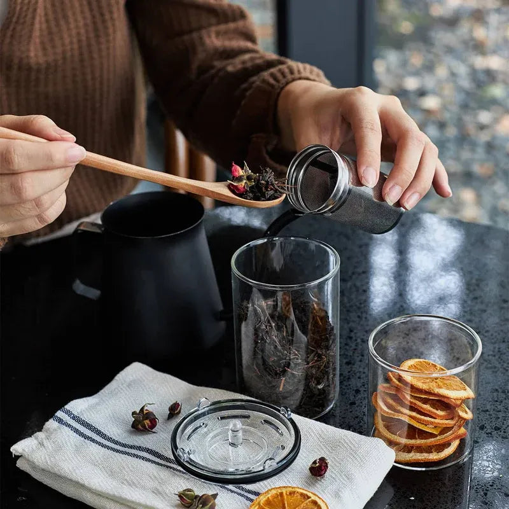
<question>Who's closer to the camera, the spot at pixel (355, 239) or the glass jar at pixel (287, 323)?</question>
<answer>The glass jar at pixel (287, 323)</answer>
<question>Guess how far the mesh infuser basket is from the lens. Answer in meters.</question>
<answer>Around 0.781 meters</answer>
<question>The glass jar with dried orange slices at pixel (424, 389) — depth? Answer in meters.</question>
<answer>Around 0.713 meters</answer>
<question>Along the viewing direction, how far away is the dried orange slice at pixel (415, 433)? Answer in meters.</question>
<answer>Around 0.727 meters</answer>
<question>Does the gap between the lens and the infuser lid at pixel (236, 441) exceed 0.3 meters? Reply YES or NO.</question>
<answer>YES</answer>
